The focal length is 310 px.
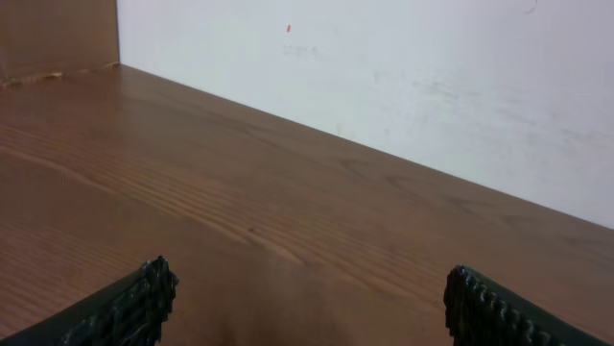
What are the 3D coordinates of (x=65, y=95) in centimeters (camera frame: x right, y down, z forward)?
(-39.4, -12.6, 50.0)

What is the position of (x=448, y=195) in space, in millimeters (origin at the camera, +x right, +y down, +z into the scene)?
(242, 38, 538)

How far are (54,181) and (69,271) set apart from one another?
0.135 m

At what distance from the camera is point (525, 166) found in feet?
1.871

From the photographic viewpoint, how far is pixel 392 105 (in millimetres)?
579

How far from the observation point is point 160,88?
616mm

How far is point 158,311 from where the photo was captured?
0.095 m

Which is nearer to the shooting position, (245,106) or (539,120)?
(539,120)

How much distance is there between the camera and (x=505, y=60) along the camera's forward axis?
1.655 ft

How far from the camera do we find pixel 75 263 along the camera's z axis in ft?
0.864

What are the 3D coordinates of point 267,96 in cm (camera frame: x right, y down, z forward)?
(-8.4, -15.5, 63.0)

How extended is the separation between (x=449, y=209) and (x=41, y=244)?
0.515 meters

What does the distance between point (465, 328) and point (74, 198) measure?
1.226 ft

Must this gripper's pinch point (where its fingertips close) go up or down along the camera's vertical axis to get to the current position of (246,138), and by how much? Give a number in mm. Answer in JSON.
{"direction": "up", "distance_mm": 93}

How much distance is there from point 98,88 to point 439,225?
0.616 meters

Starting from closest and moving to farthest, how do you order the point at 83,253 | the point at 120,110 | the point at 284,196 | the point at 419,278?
the point at 83,253 < the point at 419,278 < the point at 284,196 < the point at 120,110

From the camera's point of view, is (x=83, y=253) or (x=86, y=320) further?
(x=83, y=253)

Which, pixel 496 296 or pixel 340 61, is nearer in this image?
pixel 496 296

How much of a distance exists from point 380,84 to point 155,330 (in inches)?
21.55

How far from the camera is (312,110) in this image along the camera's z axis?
2.034 ft

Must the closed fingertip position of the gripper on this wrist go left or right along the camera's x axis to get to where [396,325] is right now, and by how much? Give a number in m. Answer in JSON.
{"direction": "right", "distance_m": 0.084}

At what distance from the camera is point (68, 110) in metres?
0.466

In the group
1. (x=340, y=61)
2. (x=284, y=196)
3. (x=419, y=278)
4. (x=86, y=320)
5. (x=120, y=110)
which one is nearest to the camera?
(x=86, y=320)

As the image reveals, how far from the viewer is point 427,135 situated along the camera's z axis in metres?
0.588

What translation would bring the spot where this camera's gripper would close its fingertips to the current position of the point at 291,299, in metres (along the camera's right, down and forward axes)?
(-0.015, 0.082, 0.192)

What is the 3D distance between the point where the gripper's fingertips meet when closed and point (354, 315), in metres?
0.223

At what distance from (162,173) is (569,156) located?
2.182 feet
